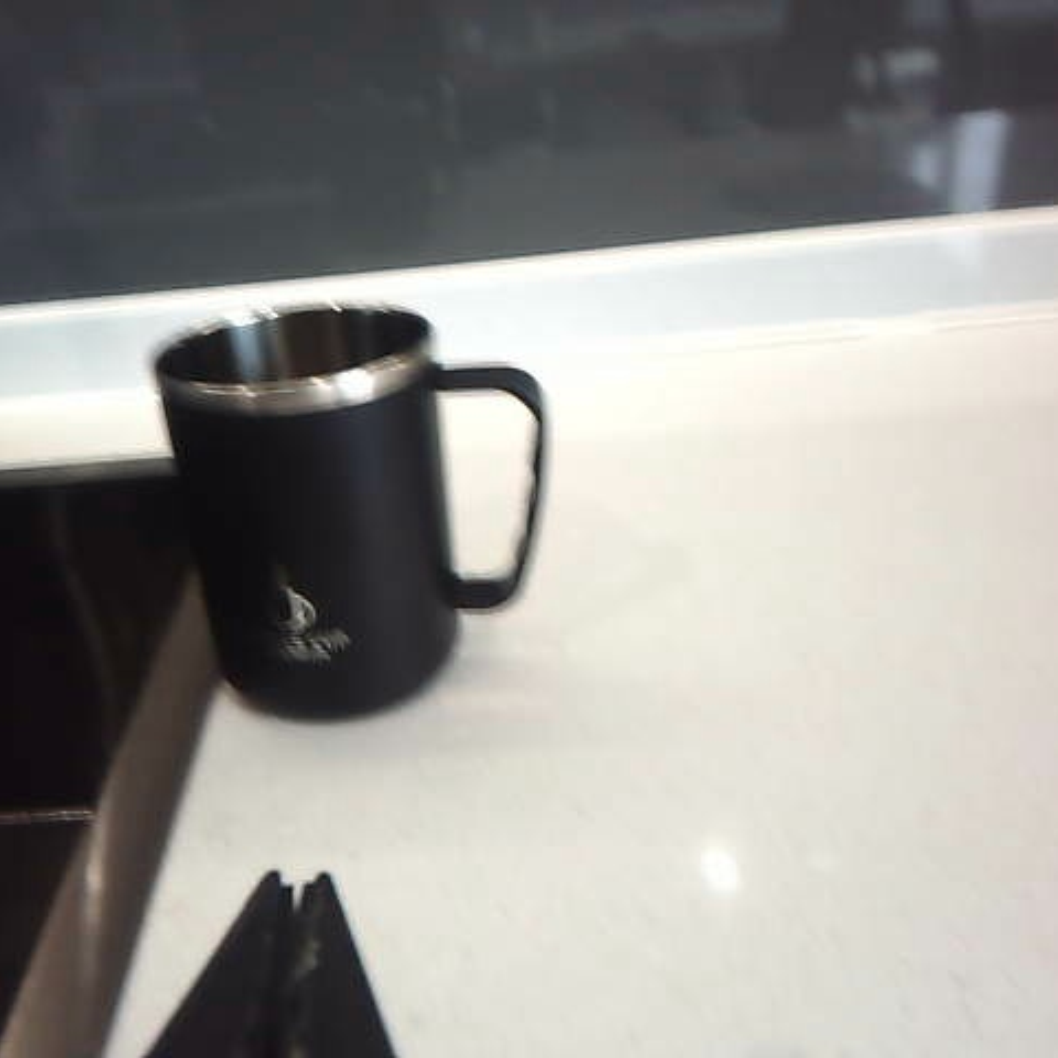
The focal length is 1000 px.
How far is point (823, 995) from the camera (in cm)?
21.1
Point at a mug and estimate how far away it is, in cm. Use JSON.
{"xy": [314, 510], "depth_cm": 27.3}
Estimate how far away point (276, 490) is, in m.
0.271
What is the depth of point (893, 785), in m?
0.264
